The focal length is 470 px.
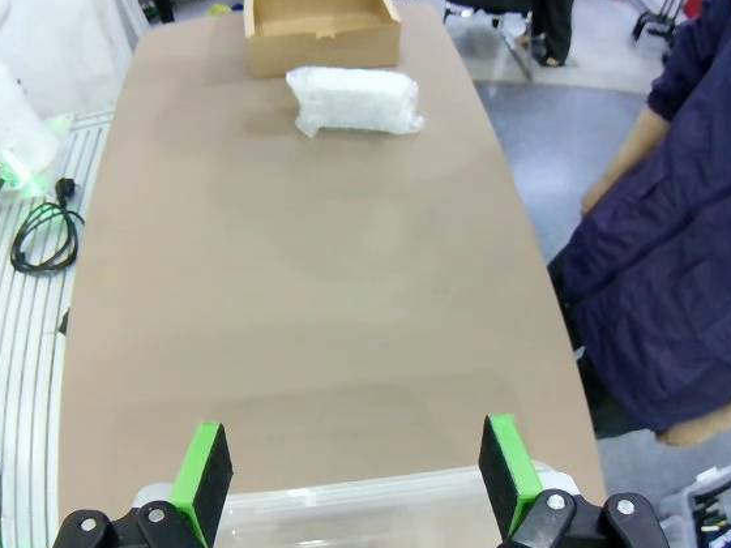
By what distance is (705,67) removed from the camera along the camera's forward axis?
455 millimetres

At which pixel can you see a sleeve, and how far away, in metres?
[674, 235], 0.484 metres

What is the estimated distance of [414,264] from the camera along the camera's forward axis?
0.562 meters

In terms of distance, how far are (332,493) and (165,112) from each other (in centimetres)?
61.5

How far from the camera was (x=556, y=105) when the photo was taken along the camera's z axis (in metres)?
2.110

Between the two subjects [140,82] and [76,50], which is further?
[76,50]

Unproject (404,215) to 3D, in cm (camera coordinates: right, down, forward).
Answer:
(4.9, -7.3, 59.6)

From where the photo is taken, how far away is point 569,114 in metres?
2.086

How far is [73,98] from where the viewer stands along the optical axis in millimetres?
1720

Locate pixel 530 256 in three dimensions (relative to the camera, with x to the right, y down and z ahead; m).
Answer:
(0.207, -0.023, 0.573)

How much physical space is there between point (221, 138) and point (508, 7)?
1782 mm

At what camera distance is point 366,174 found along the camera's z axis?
628 mm

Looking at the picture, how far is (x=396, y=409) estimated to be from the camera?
47.5 cm

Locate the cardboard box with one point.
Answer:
(323, 24)

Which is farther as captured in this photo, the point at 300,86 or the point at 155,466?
the point at 300,86

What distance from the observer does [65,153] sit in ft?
2.714

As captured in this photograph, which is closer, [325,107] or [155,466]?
[155,466]

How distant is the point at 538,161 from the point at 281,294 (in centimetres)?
167.8

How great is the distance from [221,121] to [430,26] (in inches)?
17.77
